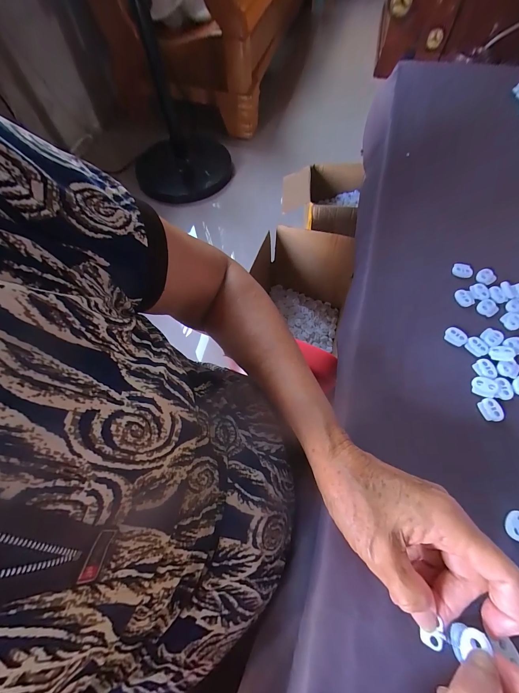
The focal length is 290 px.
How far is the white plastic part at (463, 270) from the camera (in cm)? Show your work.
Edges: (451, 271), (473, 271)
Real span ≈ 2.7 cm
Span in the image = 473 - 451 = 22 px
Depth = focal length × real span / span in the image = 290 × 2.7 / 22 = 35.6 cm
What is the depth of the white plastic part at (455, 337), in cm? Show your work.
Edges: (445, 331), (466, 342)
Real span ≈ 2.6 cm
Span in the image = √((466 - 445)² + (342 - 331)²) = 24 px
Depth = focal length × real span / span in the image = 290 × 2.6 / 24 = 31.4 cm
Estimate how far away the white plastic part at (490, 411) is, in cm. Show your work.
Edges: (478, 410), (503, 410)
Real span ≈ 2.4 cm
Span in the image = 503 - 478 = 25 px
Depth = focal length × real span / span in the image = 290 × 2.4 / 25 = 27.8 cm
